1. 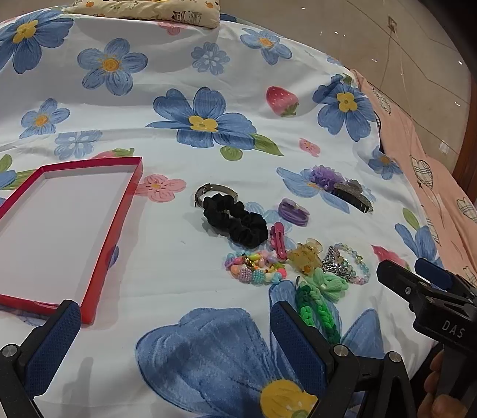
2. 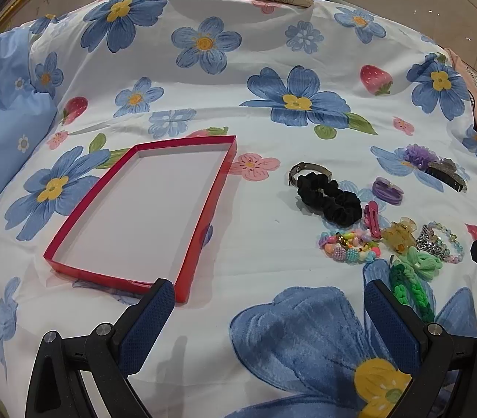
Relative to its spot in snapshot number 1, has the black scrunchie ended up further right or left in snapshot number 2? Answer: right
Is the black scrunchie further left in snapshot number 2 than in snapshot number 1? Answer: no
